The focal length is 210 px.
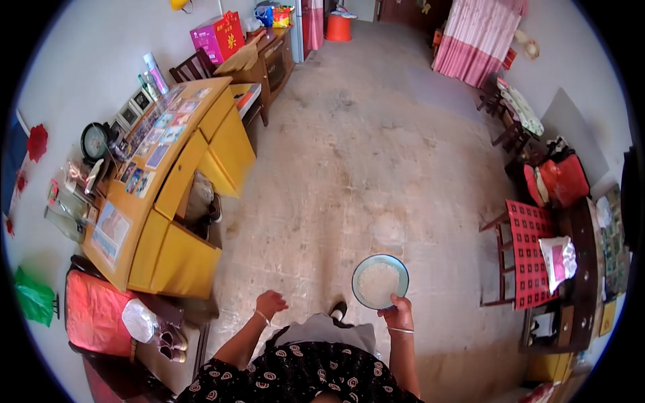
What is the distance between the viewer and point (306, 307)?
1225mm

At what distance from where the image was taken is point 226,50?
4.039 ft

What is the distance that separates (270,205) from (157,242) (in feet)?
3.01

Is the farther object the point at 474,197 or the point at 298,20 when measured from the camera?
the point at 298,20

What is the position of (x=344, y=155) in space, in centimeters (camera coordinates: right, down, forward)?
(19.8, -38.6, 177.0)

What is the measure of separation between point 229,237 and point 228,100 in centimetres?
95.7

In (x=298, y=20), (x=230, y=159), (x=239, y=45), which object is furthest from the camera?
(x=298, y=20)

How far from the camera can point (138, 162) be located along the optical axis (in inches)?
27.55

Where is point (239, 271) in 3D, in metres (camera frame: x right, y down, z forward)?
(-0.580, 0.503, 1.318)

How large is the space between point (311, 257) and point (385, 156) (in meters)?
1.09

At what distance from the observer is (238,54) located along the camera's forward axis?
1.25 m

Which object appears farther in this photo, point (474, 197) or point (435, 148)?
point (435, 148)

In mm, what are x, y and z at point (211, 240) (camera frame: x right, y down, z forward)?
(-840, 304, 1393)

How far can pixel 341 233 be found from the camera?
57.21 inches

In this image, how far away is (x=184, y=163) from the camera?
0.79m

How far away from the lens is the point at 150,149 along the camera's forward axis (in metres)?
0.73

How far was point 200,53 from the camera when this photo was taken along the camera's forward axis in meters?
1.14

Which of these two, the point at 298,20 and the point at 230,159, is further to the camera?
the point at 298,20

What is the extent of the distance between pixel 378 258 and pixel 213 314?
50.05 inches

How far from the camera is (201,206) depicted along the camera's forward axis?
128.7cm

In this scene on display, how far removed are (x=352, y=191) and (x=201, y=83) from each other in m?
1.33

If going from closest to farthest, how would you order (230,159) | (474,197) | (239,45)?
(230,159) < (239,45) < (474,197)

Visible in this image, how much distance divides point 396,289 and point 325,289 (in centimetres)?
93.9
